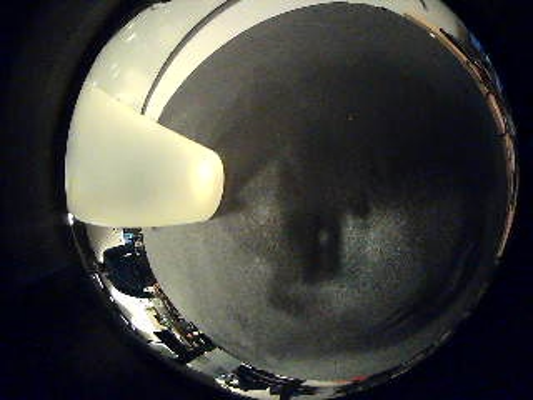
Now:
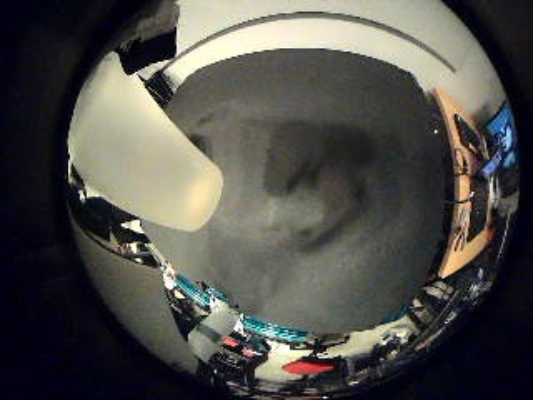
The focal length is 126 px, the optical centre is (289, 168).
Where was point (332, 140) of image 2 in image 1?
[256, 98]
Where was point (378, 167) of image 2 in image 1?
[373, 103]
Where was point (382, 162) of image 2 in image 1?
[376, 91]
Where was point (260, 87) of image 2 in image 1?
[193, 90]
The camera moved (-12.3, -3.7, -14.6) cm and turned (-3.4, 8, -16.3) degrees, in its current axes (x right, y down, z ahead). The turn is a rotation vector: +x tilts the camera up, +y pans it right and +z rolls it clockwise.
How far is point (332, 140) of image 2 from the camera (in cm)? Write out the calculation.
Match in image 1: (256, 98)
Lens distortion: too large to triangulate
Estimated depth ≈ 26.5 cm
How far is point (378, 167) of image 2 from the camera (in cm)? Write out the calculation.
Match in image 1: (373, 103)
Lens distortion: too large to triangulate
Estimated depth ≈ 23.6 cm
